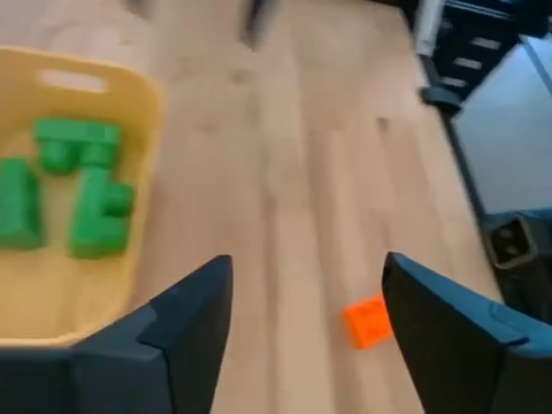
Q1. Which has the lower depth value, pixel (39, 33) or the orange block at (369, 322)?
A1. orange block at (369, 322)

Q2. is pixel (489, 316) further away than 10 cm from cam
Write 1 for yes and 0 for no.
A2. 0

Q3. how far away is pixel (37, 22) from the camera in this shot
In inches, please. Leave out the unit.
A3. 15.5

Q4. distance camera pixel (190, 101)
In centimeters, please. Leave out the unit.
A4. 39.1

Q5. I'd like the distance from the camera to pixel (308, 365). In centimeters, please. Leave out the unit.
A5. 29.1

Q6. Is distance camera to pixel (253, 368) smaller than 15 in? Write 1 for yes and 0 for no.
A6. 1

